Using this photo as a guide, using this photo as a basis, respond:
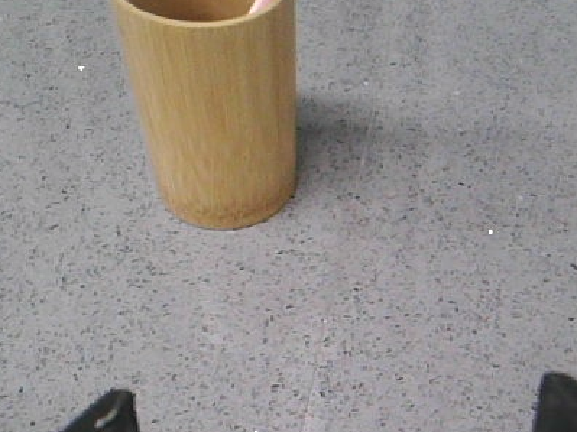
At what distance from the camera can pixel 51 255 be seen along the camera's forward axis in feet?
1.234

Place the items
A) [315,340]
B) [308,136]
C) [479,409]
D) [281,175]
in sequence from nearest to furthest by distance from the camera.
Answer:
[479,409] → [315,340] → [281,175] → [308,136]

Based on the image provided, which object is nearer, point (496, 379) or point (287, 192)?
point (496, 379)

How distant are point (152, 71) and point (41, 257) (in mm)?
127

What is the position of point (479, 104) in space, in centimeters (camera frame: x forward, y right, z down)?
(45.4, 12.3, -7.2)

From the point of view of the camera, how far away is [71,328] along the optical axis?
0.347m

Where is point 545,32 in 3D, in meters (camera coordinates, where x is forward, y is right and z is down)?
(0.504, 0.183, -0.131)

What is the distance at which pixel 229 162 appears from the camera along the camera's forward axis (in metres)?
0.344

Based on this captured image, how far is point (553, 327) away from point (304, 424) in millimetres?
133

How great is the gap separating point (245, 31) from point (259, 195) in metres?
0.101

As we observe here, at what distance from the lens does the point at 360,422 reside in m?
0.314

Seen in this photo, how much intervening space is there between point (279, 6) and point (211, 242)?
0.443ft

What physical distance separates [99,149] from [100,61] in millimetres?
83

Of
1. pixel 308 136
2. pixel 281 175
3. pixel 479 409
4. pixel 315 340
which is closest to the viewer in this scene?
pixel 479 409

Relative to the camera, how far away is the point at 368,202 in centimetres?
39.8

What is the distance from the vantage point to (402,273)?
367 mm

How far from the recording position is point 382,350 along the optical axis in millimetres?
338

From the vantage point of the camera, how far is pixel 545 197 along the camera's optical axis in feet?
1.319

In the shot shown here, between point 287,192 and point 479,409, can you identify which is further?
point 287,192

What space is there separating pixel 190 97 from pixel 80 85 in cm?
17.9

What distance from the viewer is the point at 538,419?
0.358 ft

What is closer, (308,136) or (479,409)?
(479,409)

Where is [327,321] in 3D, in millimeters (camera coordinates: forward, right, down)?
(348, 19, 52)
